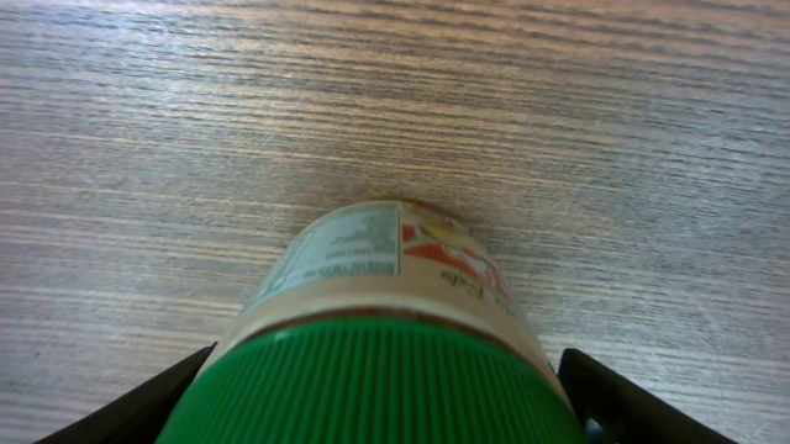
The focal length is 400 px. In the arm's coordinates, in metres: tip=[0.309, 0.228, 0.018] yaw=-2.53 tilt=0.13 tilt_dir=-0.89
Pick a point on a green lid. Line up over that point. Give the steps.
Green lid: at (372, 380)
Going straight down, the gripper lands at: (391, 306)
Gap right in the picture ≈ -0.002 m
Gap up in the picture ≈ 0.026 m, after correcting for the viewing angle (in raw pixels, the point is below the landing spot)
Picture right, in the arm's axes = (cos(yaw), sin(yaw)) = (cos(-2.53), sin(-2.53)) = (-0.819, -0.574)
Picture up, in the arm's axes = (-sin(yaw), cos(yaw)) = (0.574, -0.819)
Move = gap right × picture right + gap up × picture up = -0.002 × (-0.819, -0.574) + 0.026 × (0.574, -0.819) = (0.017, -0.020) m
New position = tip + move = (0.309, 0.228) + (0.017, -0.020) = (0.326, 0.208) m
Length of the move = √(0.017² + (-0.020)²) = 0.026 m
Already lined up (within 0.02 m)? 0.026 ≥ 0.02, so no
